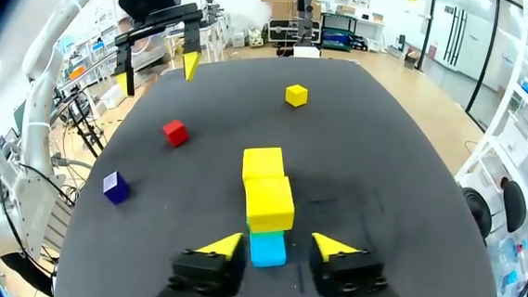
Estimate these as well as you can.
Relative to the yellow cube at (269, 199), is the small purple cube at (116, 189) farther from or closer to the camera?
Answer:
farther
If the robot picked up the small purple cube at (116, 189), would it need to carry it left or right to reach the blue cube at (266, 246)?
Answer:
right
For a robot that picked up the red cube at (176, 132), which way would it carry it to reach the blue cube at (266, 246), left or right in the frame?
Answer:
right
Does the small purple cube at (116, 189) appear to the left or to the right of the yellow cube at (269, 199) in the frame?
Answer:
left
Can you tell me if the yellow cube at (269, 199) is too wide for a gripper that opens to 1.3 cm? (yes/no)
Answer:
yes
